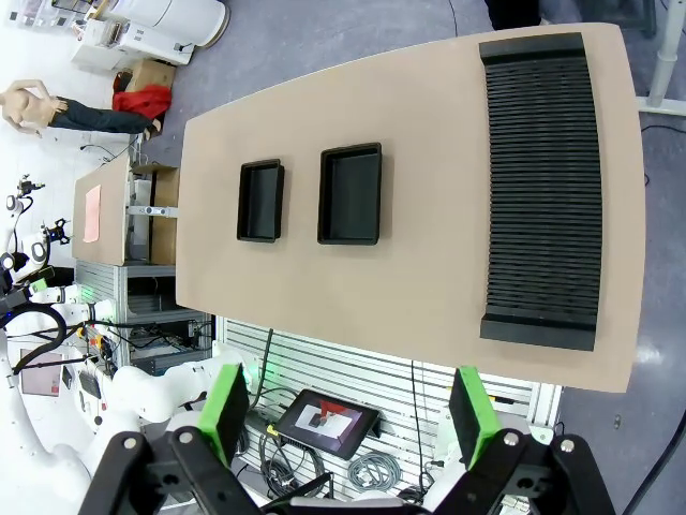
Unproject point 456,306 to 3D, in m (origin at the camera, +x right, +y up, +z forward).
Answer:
(0.192, -0.066, 0.627)

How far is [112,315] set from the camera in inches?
71.87

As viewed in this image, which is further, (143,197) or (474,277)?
(143,197)

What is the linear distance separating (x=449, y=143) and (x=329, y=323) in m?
0.426

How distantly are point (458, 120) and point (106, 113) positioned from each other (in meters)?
3.082

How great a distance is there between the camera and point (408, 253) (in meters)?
0.677

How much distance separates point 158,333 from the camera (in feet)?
7.453

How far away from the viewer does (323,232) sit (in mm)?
763

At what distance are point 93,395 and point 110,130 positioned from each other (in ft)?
6.955

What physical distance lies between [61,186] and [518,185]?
356.4 centimetres

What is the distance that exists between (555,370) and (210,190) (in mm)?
952

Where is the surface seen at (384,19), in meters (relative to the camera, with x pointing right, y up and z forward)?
(0.210, 1.247, 1.647)

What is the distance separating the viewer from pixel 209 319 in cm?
230.3

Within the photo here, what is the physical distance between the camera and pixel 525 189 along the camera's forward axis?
1.737ft

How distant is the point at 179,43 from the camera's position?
2.559 metres

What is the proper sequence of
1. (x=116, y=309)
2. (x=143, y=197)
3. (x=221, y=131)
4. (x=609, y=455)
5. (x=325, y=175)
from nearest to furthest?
(x=325, y=175) < (x=221, y=131) < (x=609, y=455) < (x=116, y=309) < (x=143, y=197)

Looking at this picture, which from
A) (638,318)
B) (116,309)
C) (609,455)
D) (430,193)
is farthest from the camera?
(116,309)

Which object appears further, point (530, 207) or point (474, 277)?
point (474, 277)

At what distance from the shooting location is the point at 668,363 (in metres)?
1.004

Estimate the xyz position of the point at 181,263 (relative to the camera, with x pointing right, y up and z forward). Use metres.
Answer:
(-0.503, 0.012, 1.128)

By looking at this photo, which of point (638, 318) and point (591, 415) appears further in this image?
point (591, 415)

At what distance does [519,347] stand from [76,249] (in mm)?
2842

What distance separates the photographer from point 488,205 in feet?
1.934
